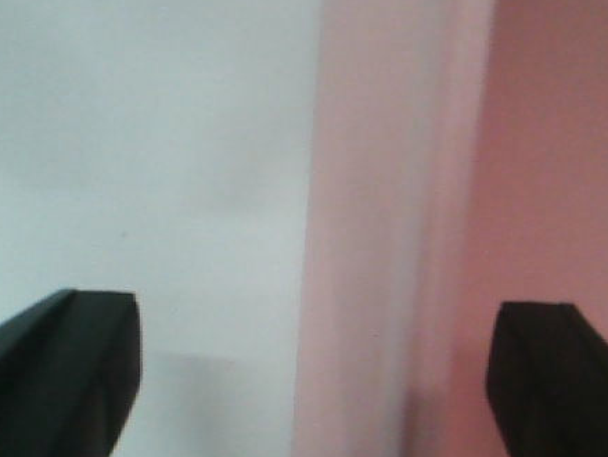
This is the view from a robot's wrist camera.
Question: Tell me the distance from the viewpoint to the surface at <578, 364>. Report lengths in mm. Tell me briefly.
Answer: Seen from the camera, the surface at <578, 364> lies at a depth of 96 millimetres.

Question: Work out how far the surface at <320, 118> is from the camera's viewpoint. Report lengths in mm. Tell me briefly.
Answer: In this image, the depth of the surface at <320, 118> is roughly 158 millimetres.

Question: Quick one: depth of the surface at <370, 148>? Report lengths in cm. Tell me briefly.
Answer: The distance from the camera to the surface at <370, 148> is 12.8 centimetres.

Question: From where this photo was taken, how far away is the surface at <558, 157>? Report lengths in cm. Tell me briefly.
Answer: The surface at <558, 157> has a depth from the camera of 16.5 centimetres.

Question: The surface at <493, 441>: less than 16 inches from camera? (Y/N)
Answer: Y

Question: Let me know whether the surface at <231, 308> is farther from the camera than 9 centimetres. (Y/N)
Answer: Y

